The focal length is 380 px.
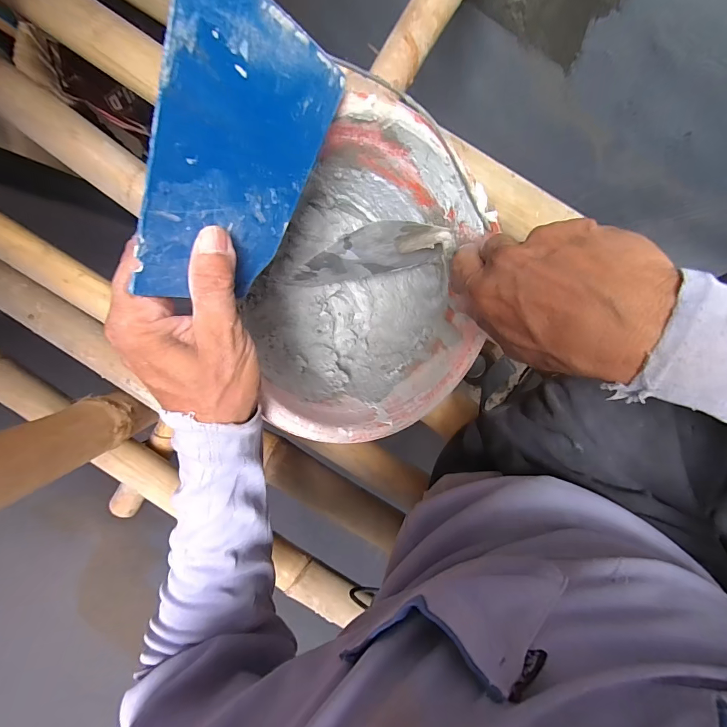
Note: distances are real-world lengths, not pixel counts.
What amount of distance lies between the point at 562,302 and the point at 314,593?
0.49 meters

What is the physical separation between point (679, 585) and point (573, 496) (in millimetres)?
79

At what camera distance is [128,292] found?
0.609ft

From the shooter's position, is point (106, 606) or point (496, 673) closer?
point (496, 673)

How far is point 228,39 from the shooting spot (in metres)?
0.17

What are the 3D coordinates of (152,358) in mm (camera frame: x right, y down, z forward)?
(-108, -2, 196)

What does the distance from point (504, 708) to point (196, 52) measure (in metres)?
0.29

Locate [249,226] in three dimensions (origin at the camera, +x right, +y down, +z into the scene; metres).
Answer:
(-0.068, -0.081, 0.226)

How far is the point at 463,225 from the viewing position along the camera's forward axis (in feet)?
1.07

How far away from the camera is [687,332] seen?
0.529 feet

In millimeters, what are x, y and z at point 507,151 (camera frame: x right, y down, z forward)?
(327, -481, 865)

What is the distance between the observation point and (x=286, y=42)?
0.19 m

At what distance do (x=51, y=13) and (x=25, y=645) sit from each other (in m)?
0.71

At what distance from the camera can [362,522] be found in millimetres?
501

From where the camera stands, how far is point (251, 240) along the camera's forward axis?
0.23 meters

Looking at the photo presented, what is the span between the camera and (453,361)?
13.38 inches

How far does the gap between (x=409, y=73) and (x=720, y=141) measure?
42.2 cm

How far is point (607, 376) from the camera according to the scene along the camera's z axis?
0.614ft

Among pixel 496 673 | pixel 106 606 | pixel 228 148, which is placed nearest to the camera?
pixel 496 673

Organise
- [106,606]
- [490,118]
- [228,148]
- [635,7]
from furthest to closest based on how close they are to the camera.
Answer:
[490,118], [106,606], [635,7], [228,148]

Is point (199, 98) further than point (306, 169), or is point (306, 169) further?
point (306, 169)

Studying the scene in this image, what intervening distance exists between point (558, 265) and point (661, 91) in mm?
506

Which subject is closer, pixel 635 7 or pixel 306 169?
pixel 306 169
